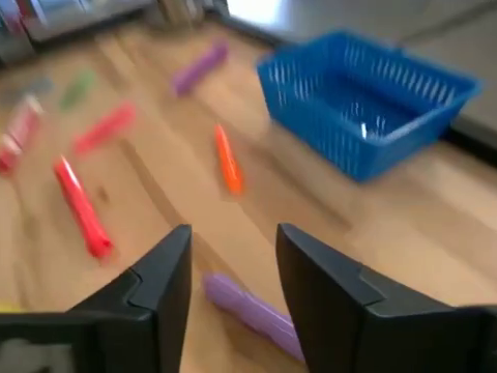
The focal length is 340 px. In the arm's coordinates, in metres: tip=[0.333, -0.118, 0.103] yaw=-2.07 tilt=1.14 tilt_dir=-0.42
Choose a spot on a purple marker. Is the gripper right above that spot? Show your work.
Purple marker: at (254, 310)
Spot straight below the gripper: (262, 359)
Gap right in the image ≈ -0.001 m
Gap up in the image ≈ 0.025 m
Image right, in the arm's axes = (cos(yaw), sin(yaw)) = (cos(-2.07), sin(-2.07)) = (-0.479, -0.878)
Image up, in the arm's axes = (-sin(yaw), cos(yaw)) = (0.878, -0.479)
Move = gap right × image right + gap up × image up = -0.001 × (-0.479, -0.878) + 0.025 × (0.878, -0.479) = (0.022, -0.011) m
Goal = tip + move = (0.333, -0.118) + (0.022, -0.011) = (0.355, -0.129) m
Length of the move = √(0.022² + (-0.011)²) = 0.025 m
Lined up (within 0.02 m)? 0.025 ≥ 0.02, so no
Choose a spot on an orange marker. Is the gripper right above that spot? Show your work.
Orange marker: at (229, 165)
Spot straight below the gripper: (262, 359)
Gap right in the image ≈ -0.011 m
Gap up in the image ≈ 0.159 m
Image right, in the arm's axes = (cos(yaw), sin(yaw)) = (cos(-2.07), sin(-2.07)) = (-0.479, -0.878)
Image up, in the arm's axes = (-sin(yaw), cos(yaw)) = (0.878, -0.479)
Move = gap right × image right + gap up × image up = -0.011 × (-0.479, -0.878) + 0.159 × (0.878, -0.479) = (0.145, -0.067) m
Goal = tip + move = (0.333, -0.118) + (0.145, -0.067) = (0.478, -0.185) m
Length of the move = √(0.145² + (-0.067)²) = 0.160 m
Lined up (within 0.02 m)? 0.160 ≥ 0.02, so no
